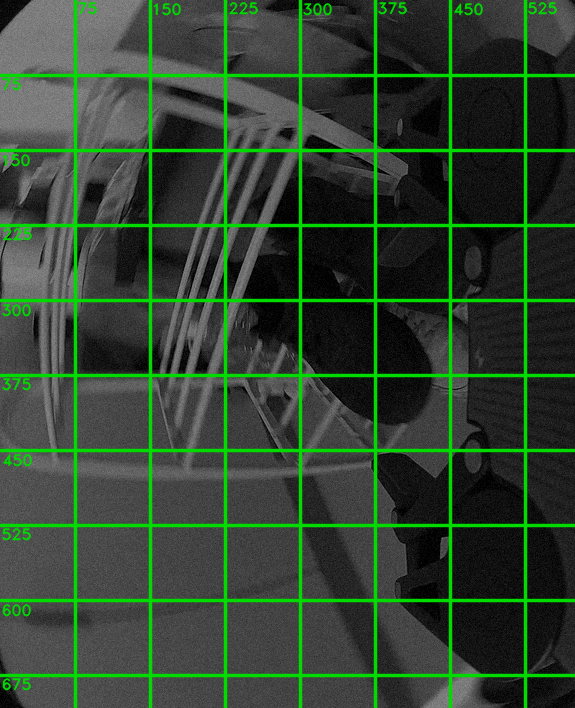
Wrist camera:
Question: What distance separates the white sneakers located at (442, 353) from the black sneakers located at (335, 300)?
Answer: Best guess: 0.180m.

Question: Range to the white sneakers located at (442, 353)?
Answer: About 0.398m.

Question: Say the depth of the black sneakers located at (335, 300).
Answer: I'd say 0.311m.

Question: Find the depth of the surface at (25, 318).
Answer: It's about 0.848m away.

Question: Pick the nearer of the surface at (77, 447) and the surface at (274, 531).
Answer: The surface at (77, 447), it seems.

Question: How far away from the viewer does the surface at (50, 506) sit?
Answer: Close to 0.386m.

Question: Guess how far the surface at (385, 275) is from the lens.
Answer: 0.278m or so.

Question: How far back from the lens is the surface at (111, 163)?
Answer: Its depth is about 1.428m.

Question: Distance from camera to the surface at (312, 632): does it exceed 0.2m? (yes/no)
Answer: Yes.

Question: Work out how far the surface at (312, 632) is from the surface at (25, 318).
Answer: I get 1.258m.

